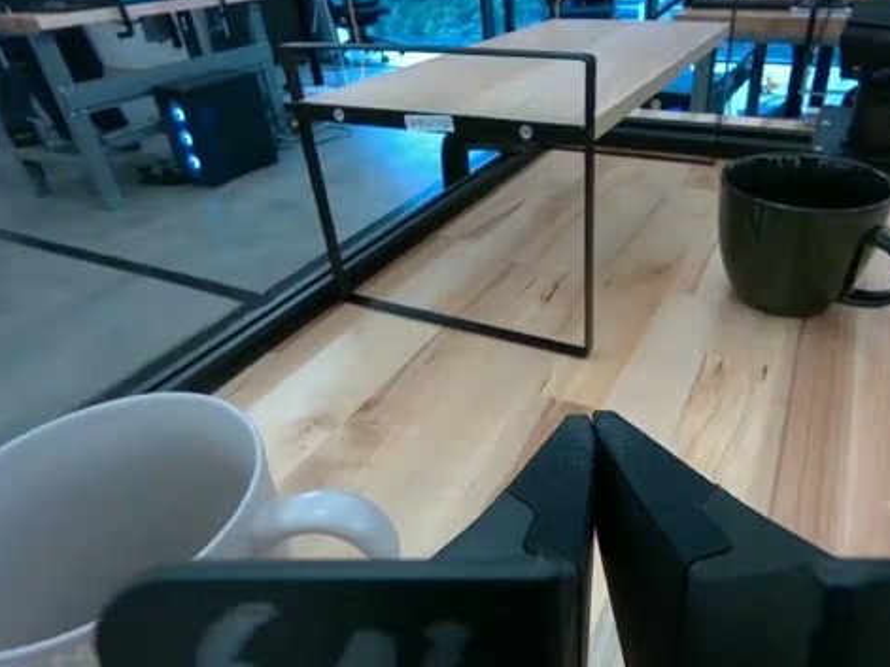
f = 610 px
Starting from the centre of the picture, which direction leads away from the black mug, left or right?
left
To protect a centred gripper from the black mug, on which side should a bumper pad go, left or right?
right
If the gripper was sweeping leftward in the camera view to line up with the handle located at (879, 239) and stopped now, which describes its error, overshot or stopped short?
overshot
